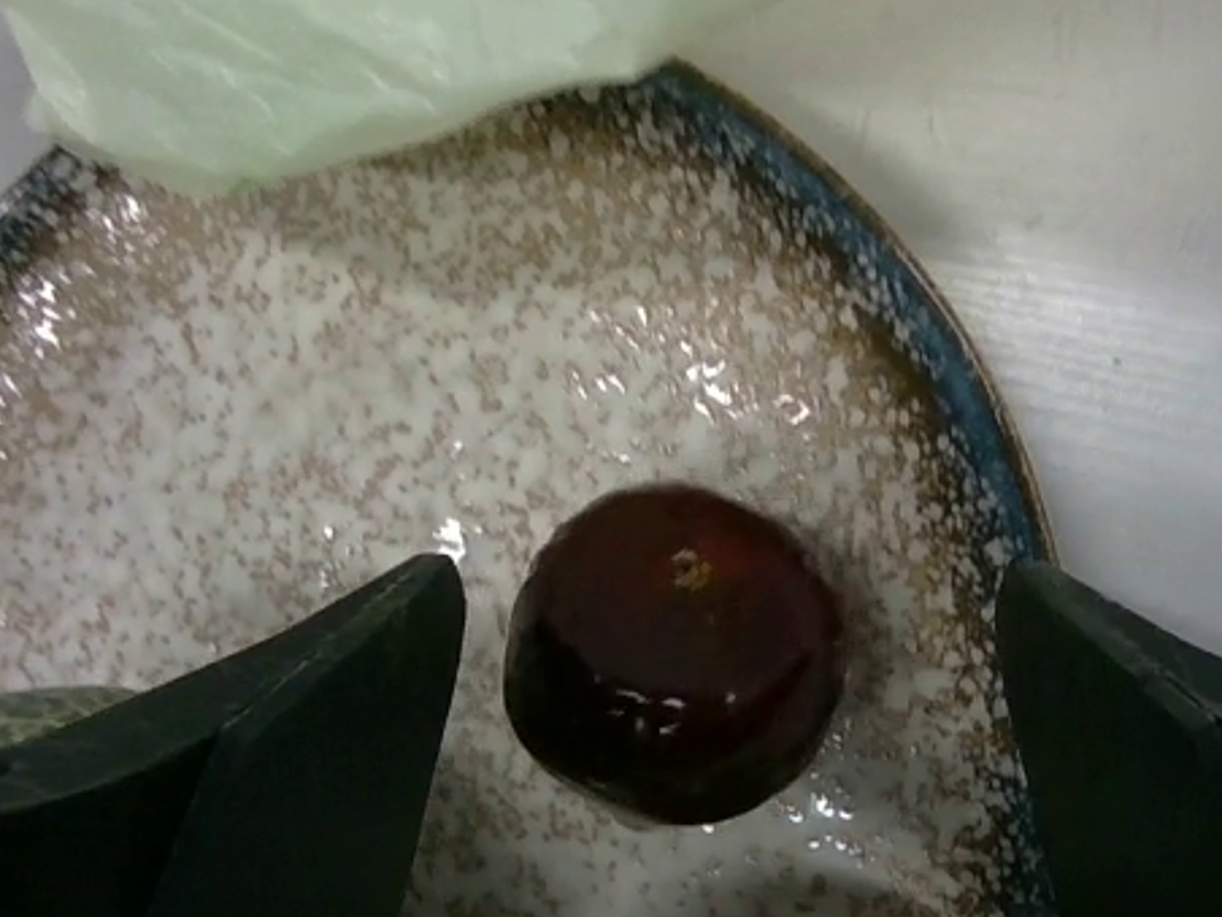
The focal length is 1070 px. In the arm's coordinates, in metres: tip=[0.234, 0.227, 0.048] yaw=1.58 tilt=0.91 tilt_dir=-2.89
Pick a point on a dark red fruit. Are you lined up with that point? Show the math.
Dark red fruit: pixel (677, 626)
Going straight down, the gripper lands at: (745, 573)
Offset right in the image ≈ -0.009 m
Offset up in the image ≈ -0.007 m
Image right, in the arm's axes = (cos(yaw), sin(yaw)) = (cos(1.58), sin(1.58)) = (-0.009, 1.000)
Image up, in the arm's axes = (-sin(yaw), cos(yaw)) = (-1.000, -0.009)
Move = offset right × image right + offset up × image up = -0.009 × (-0.009, 1.000) + (-0.007) × (-1.000, -0.009) = (0.007, -0.009) m
Goal = tip + move = (0.234, 0.227) + (0.007, -0.009) = (0.241, 0.218) m
Distance to move = √(0.007² + (-0.009)²) = 0.011 m
Lined up (within 0.02 m)? 0.011 < 0.02, so yes
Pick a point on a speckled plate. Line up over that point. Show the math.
Speckled plate: pixel (168, 420)
Going straight down, the gripper lands at: (745, 573)
Offset right in the image ≈ -0.142 m
Offset up in the image ≈ 0.025 m
Image right, in the arm's axes = (cos(yaw), sin(yaw)) = (cos(1.58), sin(1.58)) = (-0.009, 1.000)
Image up, in the arm's axes = (-sin(yaw), cos(yaw)) = (-1.000, -0.009)
Move = offset right × image right + offset up × image up = -0.142 × (-0.009, 1.000) + 0.025 × (-1.000, -0.009) = (-0.024, -0.142) m
Goal = tip + move = (0.234, 0.227) + (-0.024, -0.142) = (0.210, 0.085) m
Distance to move = √((-0.024)² + (-0.142)²) = 0.144 m
Lined up before moving (within 0.02 m)? 0.144 ≥ 0.02, so no
